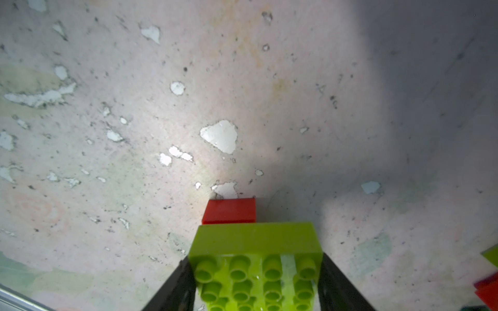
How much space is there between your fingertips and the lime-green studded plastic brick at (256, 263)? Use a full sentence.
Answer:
The gap between the jaw tips and the lime-green studded plastic brick at (256, 263) is about 14 millimeters.
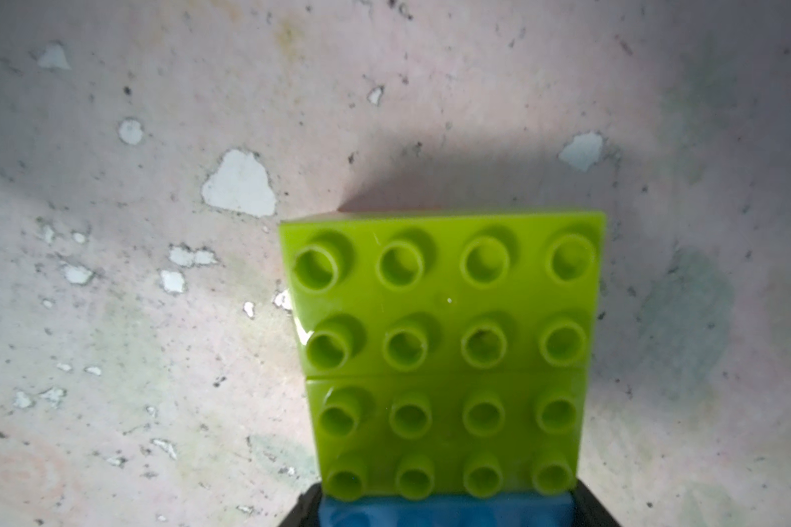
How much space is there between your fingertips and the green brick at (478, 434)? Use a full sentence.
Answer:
The gap between the jaw tips and the green brick at (478, 434) is about 34 millimeters.
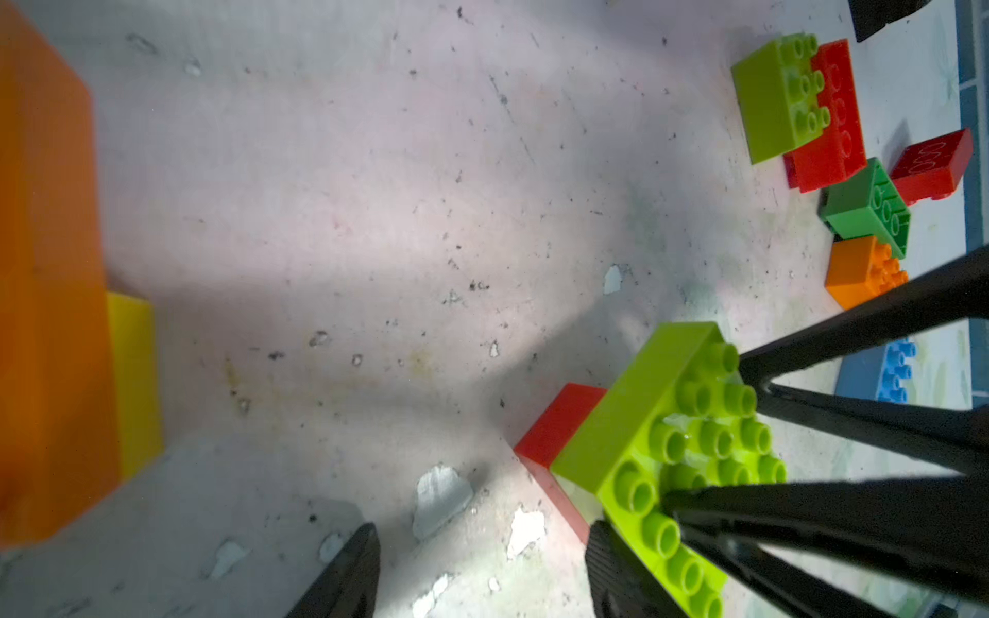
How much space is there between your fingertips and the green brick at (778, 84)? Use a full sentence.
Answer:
The gap between the jaw tips and the green brick at (778, 84) is about 217 millimeters.
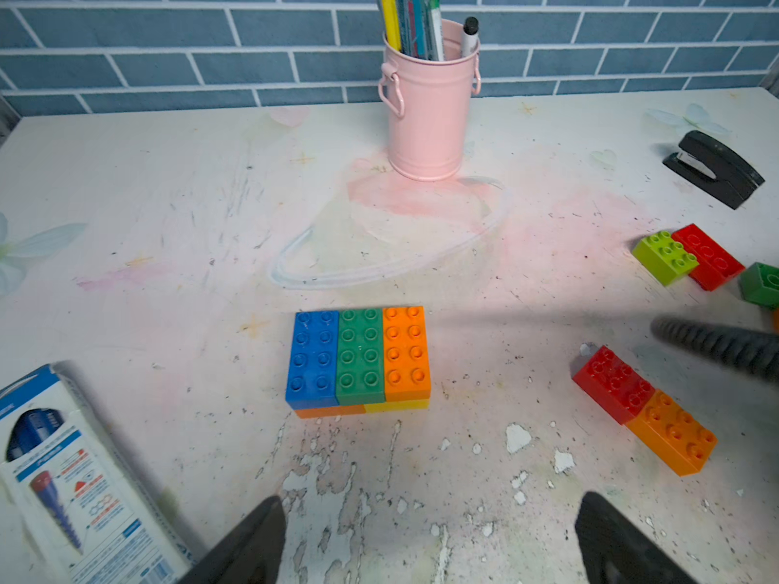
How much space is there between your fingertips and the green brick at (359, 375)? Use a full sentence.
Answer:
The gap between the jaw tips and the green brick at (359, 375) is about 136 millimeters.
